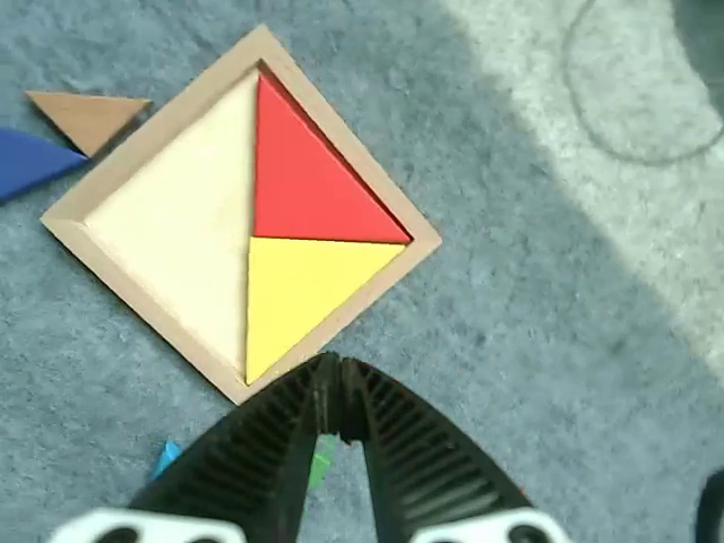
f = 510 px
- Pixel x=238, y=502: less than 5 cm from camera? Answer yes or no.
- no
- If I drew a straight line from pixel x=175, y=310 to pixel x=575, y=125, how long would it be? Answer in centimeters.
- That's roughly 19.8 cm.
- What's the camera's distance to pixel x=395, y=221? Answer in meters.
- Pixel x=395, y=221 sits about 0.225 m away.
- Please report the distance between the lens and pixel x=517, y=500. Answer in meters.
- Estimated at 0.081 m.
